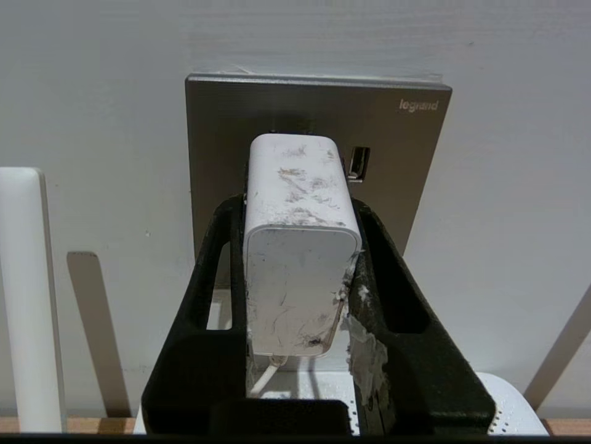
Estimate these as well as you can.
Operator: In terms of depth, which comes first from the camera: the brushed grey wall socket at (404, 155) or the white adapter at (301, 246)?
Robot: white adapter
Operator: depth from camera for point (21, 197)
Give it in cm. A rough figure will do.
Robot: 10
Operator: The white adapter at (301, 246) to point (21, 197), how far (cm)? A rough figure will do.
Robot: 8
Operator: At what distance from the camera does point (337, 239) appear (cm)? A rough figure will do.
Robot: 10
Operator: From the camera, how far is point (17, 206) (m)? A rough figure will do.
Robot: 0.10
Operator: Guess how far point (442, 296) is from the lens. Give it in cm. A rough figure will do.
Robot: 19
